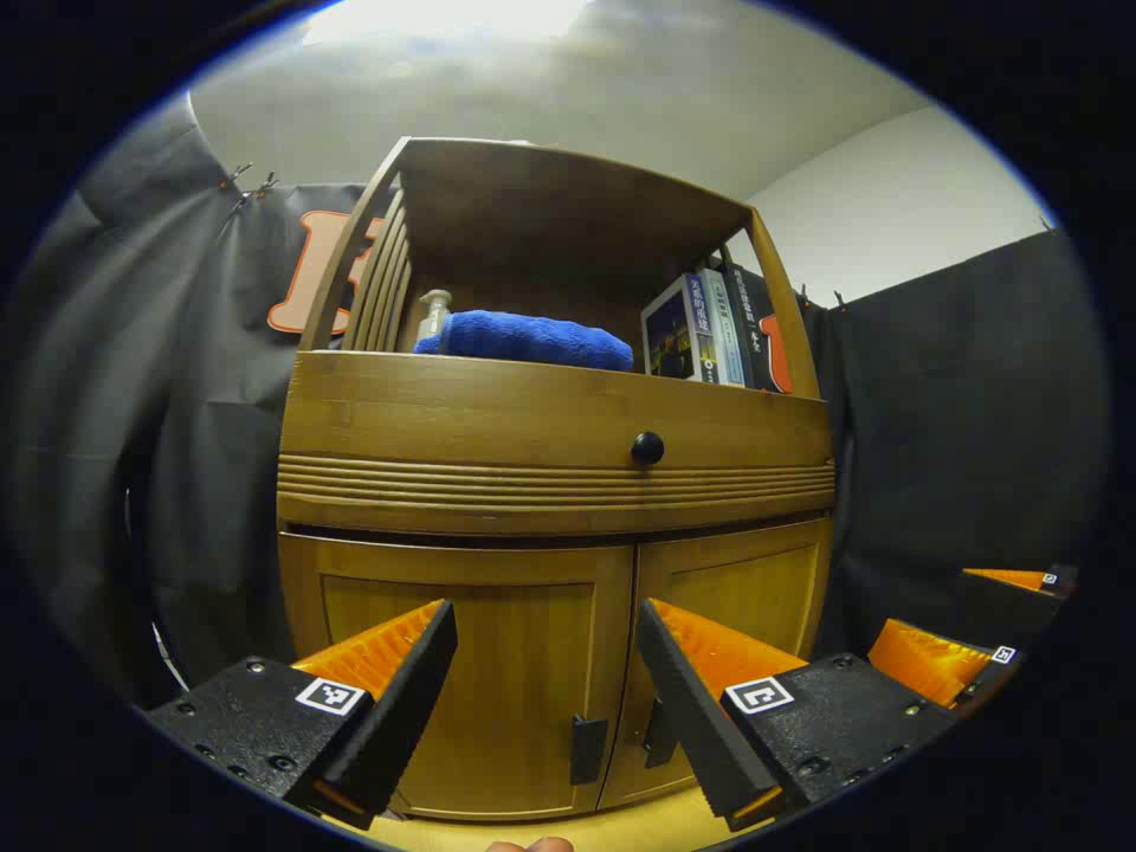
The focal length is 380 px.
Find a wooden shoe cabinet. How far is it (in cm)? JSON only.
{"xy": [549, 415], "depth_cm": 25.9}
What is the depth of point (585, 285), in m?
0.693
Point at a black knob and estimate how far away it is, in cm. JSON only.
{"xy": [646, 447], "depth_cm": 26.1}
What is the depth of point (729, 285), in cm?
49.1
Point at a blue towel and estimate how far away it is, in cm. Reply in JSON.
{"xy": [531, 340], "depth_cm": 29.8}
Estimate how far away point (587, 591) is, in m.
0.255
